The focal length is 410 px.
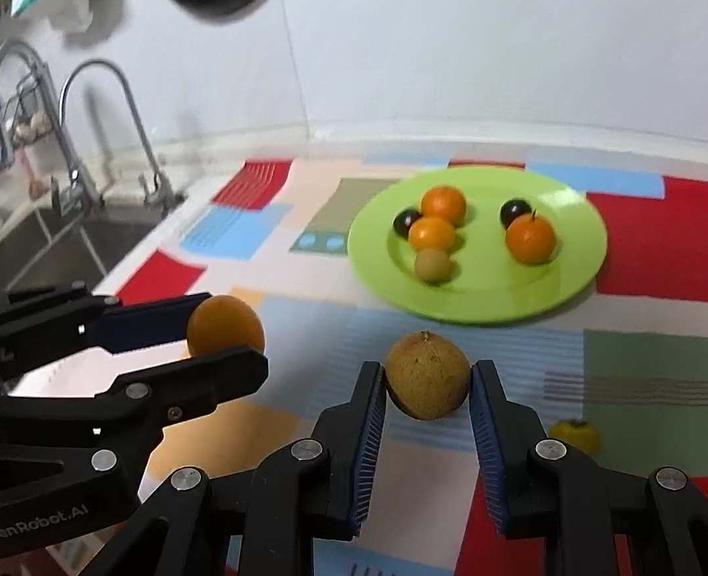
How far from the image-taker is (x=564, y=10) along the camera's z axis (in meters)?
0.285

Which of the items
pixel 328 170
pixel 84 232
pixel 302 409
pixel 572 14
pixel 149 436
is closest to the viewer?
pixel 149 436

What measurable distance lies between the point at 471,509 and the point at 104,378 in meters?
0.308

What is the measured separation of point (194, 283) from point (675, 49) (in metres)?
0.536

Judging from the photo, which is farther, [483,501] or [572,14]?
[572,14]

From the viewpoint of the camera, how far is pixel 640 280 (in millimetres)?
262

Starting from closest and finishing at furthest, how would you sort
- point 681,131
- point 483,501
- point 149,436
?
point 149,436, point 483,501, point 681,131

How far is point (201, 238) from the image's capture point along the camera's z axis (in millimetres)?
442

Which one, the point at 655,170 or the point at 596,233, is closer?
the point at 596,233

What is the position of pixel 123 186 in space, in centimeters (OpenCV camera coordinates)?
(-46.1, -18.6, 69.0)

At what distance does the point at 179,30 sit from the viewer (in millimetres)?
461

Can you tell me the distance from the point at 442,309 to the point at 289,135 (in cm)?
35.9

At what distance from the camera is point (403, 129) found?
44.9cm

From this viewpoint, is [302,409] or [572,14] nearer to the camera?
[302,409]

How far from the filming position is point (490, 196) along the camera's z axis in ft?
1.230

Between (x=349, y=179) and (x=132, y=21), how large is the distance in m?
0.459

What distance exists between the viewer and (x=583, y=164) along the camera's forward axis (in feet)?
1.217

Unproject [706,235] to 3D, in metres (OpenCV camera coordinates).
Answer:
(0.327, -0.045, 0.274)

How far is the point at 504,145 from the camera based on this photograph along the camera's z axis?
39.7 cm

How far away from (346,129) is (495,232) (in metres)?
0.246

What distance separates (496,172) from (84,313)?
38.1 centimetres

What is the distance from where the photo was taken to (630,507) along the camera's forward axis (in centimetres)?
5.7

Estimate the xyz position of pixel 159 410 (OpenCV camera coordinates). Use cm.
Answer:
(-5.9, 3.6, 10.8)
